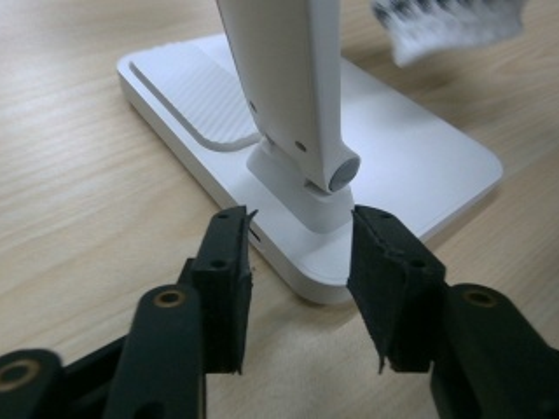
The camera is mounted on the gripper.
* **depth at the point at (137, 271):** 14 cm
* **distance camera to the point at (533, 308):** 14 cm
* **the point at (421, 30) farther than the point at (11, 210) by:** 3 cm
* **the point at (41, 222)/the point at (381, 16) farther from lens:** the point at (381, 16)
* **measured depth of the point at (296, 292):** 13 cm
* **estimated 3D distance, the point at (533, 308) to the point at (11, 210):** 21 cm
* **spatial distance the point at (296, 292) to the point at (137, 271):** 6 cm
